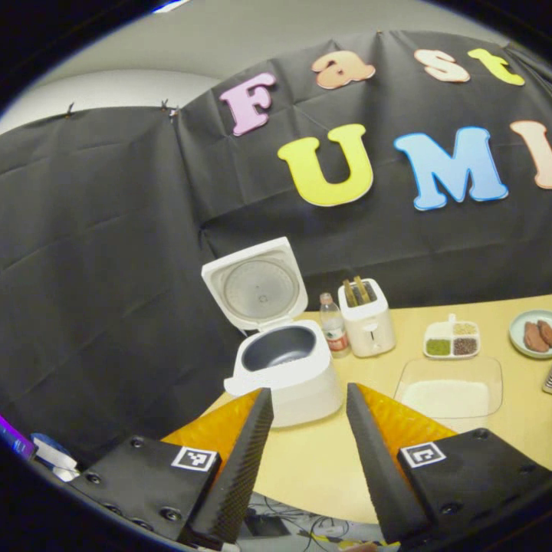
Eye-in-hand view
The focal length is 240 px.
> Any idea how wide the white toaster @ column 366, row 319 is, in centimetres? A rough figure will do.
About 13 centimetres.
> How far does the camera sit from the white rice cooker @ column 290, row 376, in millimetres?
Its depth is about 480 millimetres.
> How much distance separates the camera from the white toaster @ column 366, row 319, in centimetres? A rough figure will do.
Maybe 67 centimetres.
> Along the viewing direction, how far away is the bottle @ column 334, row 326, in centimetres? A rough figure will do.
Somewhere near 74 centimetres.
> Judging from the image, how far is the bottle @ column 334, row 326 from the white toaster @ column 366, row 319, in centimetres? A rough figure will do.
Straight line: 11 centimetres.
